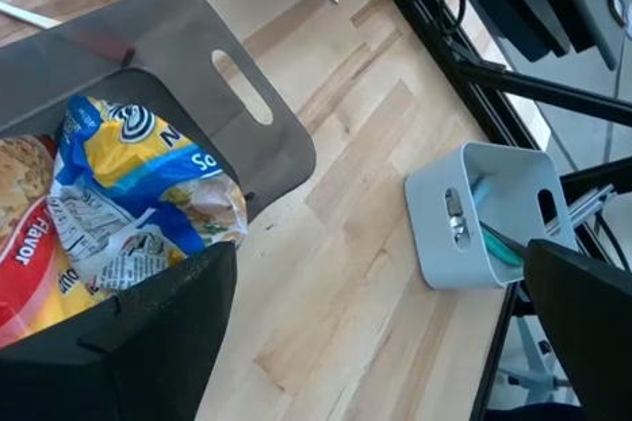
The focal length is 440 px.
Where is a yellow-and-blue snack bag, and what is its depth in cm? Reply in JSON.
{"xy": [146, 202], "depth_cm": 18.8}
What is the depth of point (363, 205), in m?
0.414
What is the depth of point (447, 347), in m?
0.438
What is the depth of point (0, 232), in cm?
15.9
